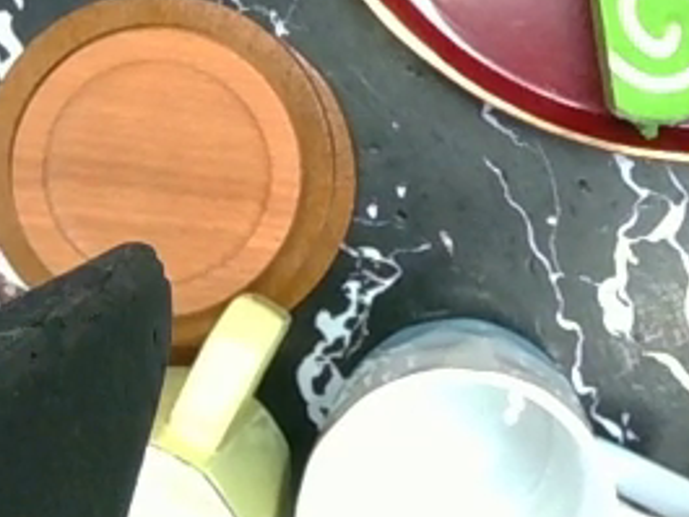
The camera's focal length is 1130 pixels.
Q: Locate a white mug and estimate the distance from the camera (centimetres).
A: column 453, row 513, 33 cm
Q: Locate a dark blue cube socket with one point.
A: No dark blue cube socket in view, so I can't say.
Q: How far back from the lens is the surface at column 510, row 123, in centimetres? A rough figure will do.
A: Around 38 cm
Q: please estimate depth for the surface at column 227, row 365
I need it in centimetres. A rough figure will do.
A: Around 30 cm
